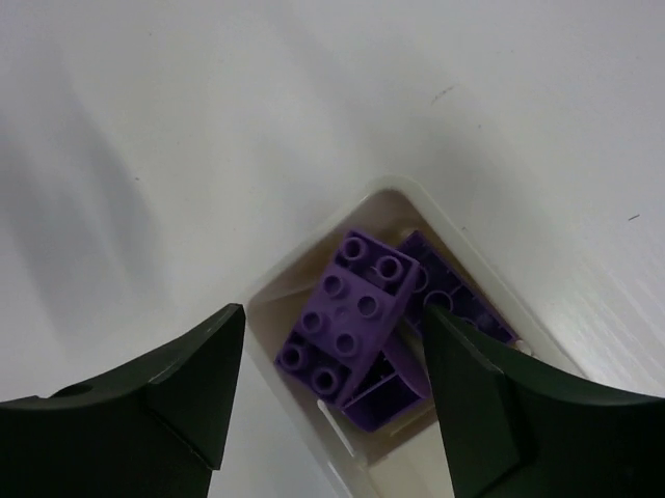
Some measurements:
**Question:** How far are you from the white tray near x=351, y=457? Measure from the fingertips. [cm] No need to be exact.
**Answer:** Close to 7 cm.

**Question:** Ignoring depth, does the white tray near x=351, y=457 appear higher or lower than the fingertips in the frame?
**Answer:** In the frame, the white tray near x=351, y=457 appears lower than the fingertips.

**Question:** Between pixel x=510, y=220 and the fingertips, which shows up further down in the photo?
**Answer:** The fingertips are further down in the photo.

